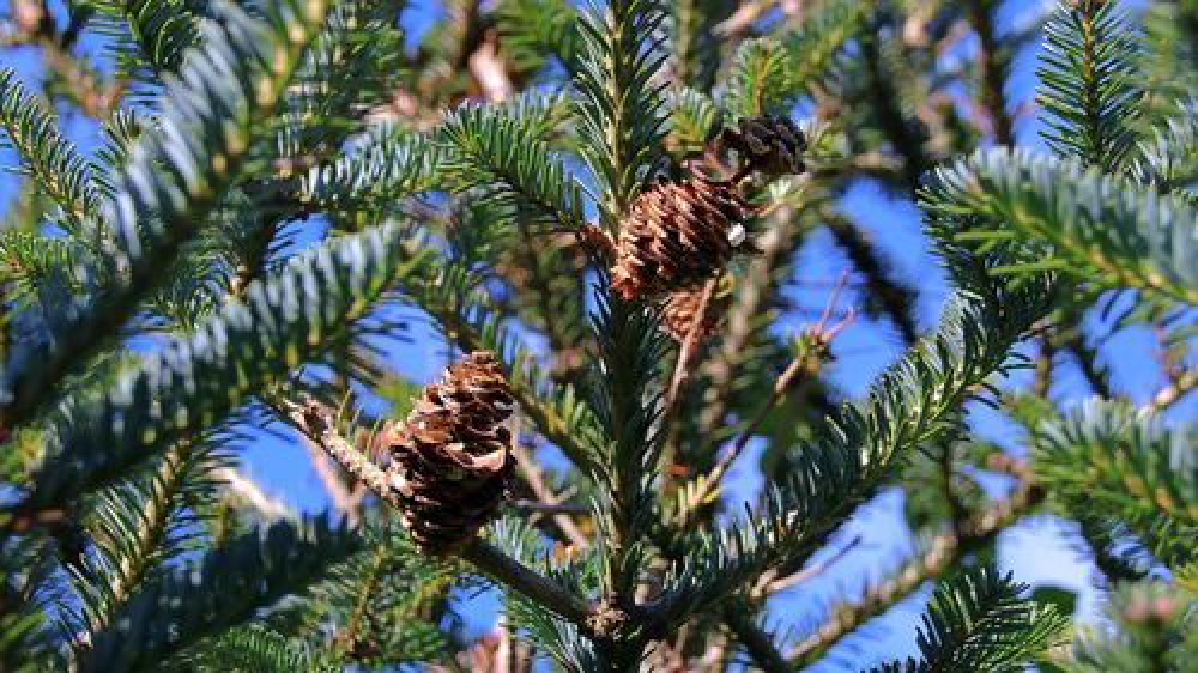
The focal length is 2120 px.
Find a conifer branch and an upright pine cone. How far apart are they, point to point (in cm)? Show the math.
Conifer branch: pixel (382, 489), depth: about 60.8 cm
Upright pine cone: pixel (454, 453), depth: about 59.7 cm
Offset across the image: about 2.4 cm
Depth offset = 60.8 - 59.7 = 1.1 cm
Straight-line distance = sqrt(offset across the image^2 + depth offset^2) = sqrt(2.4^2 + 1.1^2) = 2.6 cm
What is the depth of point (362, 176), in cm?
70.3
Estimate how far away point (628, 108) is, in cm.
68.3
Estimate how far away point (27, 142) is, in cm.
72.5
